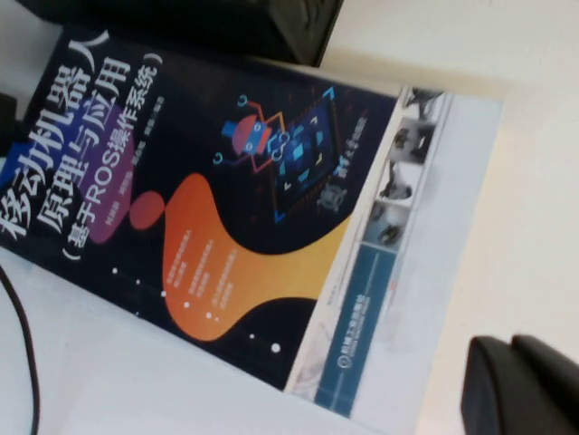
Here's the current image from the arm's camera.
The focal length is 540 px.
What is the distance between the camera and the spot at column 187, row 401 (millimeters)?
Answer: 341 mm.
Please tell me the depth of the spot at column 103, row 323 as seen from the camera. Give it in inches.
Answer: 14.4 in.
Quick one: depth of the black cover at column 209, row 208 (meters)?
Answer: 0.315 m.
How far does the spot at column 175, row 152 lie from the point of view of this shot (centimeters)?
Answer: 32.6 cm.
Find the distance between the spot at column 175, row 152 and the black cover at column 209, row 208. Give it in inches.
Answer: 1.6 in.
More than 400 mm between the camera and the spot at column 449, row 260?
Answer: Nope.
